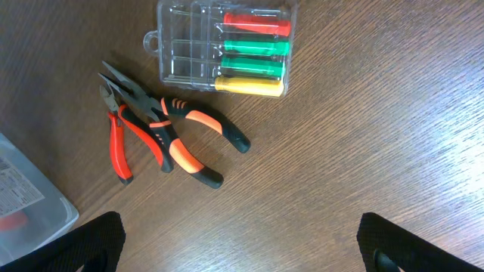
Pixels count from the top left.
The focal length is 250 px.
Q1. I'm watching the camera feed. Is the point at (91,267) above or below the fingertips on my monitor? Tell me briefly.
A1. In the picture, the point at (91,267) is below the fingertips.

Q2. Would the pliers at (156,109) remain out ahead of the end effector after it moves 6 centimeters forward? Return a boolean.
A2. true

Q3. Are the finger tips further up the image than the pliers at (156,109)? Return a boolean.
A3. False.

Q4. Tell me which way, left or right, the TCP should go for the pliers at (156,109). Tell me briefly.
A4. Going by the photo, left.

